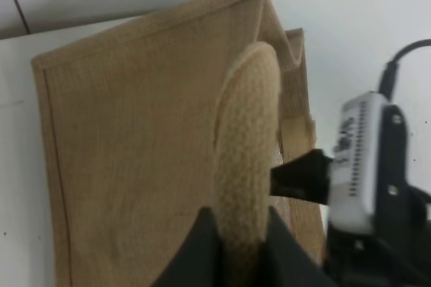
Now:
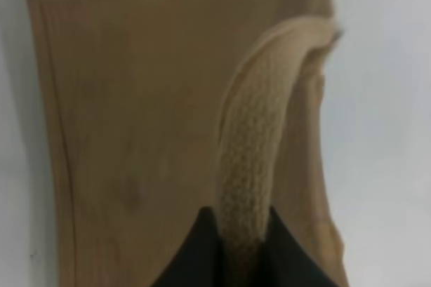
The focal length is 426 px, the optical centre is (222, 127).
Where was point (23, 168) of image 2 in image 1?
[35, 219]
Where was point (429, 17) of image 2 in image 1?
[403, 73]
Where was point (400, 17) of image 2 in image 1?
[376, 74]
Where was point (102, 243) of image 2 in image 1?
out of view
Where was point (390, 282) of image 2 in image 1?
out of view
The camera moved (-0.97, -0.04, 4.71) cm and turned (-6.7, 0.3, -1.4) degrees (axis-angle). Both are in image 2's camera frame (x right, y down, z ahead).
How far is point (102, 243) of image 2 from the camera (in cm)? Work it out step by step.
In image 1: out of view, so can't triangulate
Depth ≈ 41.1 cm
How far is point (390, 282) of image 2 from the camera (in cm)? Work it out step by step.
In image 1: out of view, so can't triangulate
Depth ≈ 47.8 cm
